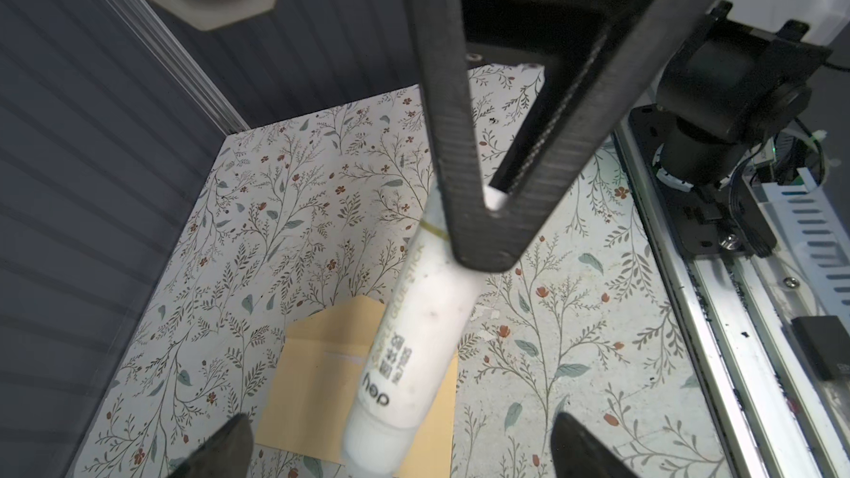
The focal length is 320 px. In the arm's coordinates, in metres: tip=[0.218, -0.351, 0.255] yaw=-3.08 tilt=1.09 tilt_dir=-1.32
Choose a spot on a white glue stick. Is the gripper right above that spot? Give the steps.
White glue stick: pixel (439, 289)
Where the gripper would land: (400, 435)
Error right in the image: about 0.020 m
Error up in the image: about 0.030 m
Image right, in the arm's axes = (cos(yaw), sin(yaw)) = (cos(-3.08), sin(-3.08)) = (-0.998, -0.062)
Image up, in the arm's axes = (-sin(yaw), cos(yaw)) = (0.062, -0.998)
Move = error right * image right + error up * image up = 0.020 * (-0.998, -0.062) + 0.030 * (0.062, -0.998) = (-0.018, -0.031) m
Goal = tip + move = (0.218, -0.351) + (-0.018, -0.031) = (0.200, -0.382) m
Distance to move = sqrt((-0.018)^2 + (-0.031)^2) = 0.036 m
Lined up (within 0.02 m)? 0.036 >= 0.02, so no
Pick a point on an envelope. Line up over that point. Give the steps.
Envelope: pixel (328, 340)
Where the gripper would land: (400, 435)
Error right in the image: about -0.169 m
Error up in the image: about 0.121 m
Image right, in the arm's axes = (cos(yaw), sin(yaw)) = (cos(-3.08), sin(-3.08)) = (-0.998, -0.062)
Image up, in the arm's axes = (-sin(yaw), cos(yaw)) = (0.062, -0.998)
Move = error right * image right + error up * image up = -0.169 * (-0.998, -0.062) + 0.121 * (0.062, -0.998) = (0.176, -0.110) m
Goal = tip + move = (0.218, -0.351) + (0.176, -0.110) = (0.394, -0.461) m
Distance to move = sqrt(0.176^2 + (-0.110)^2) = 0.208 m
Already lined up (within 0.02 m)? 0.208 >= 0.02, so no
